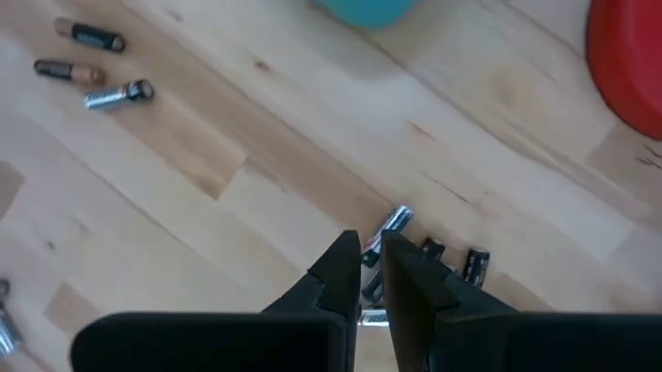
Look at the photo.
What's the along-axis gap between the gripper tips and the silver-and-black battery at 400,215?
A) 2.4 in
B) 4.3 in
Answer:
B)
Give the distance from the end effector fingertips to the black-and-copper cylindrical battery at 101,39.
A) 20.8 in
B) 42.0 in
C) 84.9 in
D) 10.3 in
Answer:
D)
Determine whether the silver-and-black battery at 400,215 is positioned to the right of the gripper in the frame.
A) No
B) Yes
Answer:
B)
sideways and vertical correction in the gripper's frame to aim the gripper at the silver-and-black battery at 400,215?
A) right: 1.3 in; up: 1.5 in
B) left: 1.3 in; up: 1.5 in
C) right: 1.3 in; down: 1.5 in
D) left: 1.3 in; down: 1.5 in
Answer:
C)
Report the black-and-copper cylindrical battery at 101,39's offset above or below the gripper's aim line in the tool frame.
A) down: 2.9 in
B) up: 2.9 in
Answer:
B)
